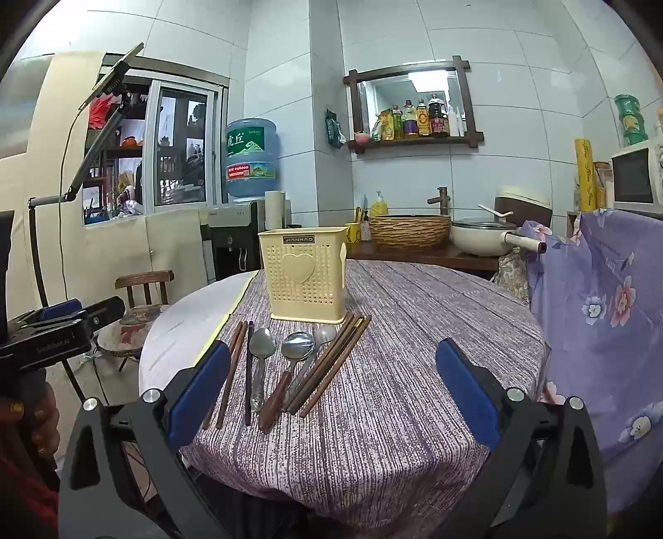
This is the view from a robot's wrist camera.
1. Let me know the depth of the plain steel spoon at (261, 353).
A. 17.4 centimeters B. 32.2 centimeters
B
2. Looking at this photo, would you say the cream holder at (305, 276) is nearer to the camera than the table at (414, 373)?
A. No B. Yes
A
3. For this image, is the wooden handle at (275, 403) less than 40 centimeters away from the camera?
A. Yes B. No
A
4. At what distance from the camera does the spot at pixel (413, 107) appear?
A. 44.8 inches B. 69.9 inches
A
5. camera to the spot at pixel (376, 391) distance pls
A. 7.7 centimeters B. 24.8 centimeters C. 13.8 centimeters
B
